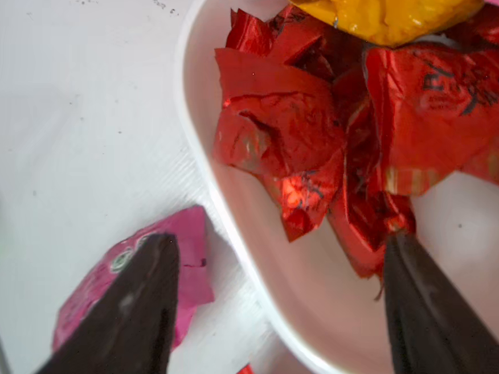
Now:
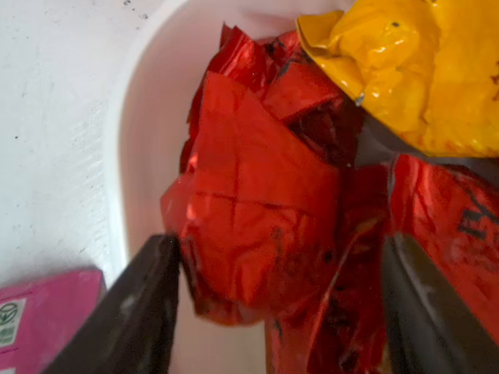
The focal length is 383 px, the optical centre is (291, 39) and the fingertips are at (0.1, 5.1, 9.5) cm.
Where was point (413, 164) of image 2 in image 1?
[382, 55]
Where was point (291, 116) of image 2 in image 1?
[289, 60]
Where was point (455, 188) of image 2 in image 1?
[415, 61]
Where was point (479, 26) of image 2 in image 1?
out of view
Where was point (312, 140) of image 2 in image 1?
[312, 74]
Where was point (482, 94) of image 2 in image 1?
out of view
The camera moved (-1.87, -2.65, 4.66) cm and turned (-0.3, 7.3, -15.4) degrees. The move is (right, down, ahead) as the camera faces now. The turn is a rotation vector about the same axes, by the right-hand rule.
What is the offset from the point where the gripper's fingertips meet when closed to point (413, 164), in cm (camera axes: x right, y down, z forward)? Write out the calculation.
In image 1: (382, 55)
Lens distortion: small
Without the rotation = (382, 55) rotated by (0.3, -7.3, 15.4) degrees = (325, 69)
Parallax in y = 69 - 164 = -95 px
Pixels from centre = 69 - 39 = 30 px
Depth = (focal length * move down - pixels from centre * move ahead) / parallax = (383 * (-2.65) - 30 * 4.66) / (-95) = (-1014.95 - 139.8) / (-95) = -1154.75 / (-95) = 12.2 cm
Right of the camera: about 3.9 cm
Down from the camera: about 3.7 cm
From the fingertips = (right, down, depth) - fingertips = (3.9, 3.7, 12.2) - (0.1, 5.1, 9.5) = (3.8, -1.4, 2.7) cm
Between the fingers? no
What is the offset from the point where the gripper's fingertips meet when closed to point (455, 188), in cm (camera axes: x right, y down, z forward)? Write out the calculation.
In image 1: (415, 61)
Lens distortion: small
Without the rotation = (415, 61) rotated by (0.3, -7.3, 15.4) degrees = (354, 83)
Parallax in y = 83 - 188 = -105 px
Pixels from centre = 83 - 39 = 44 px
Depth = (focal length * move down - pixels from centre * move ahead) / parallax = (383 * (-2.65) - 44 * 4.66) / (-105) = (-1014.95 - 205.04) / (-105) = -1219.99 / (-105) = 11.6 cm
Right of the camera: about 5.0 cm
Down from the camera: about 4.2 cm
From the fingertips = (right, down, depth) - fingertips = (5.0, 4.2, 11.6) - (0.1, 5.1, 9.5) = (4.9, -0.9, 2.1) cm
Between the fingers? no
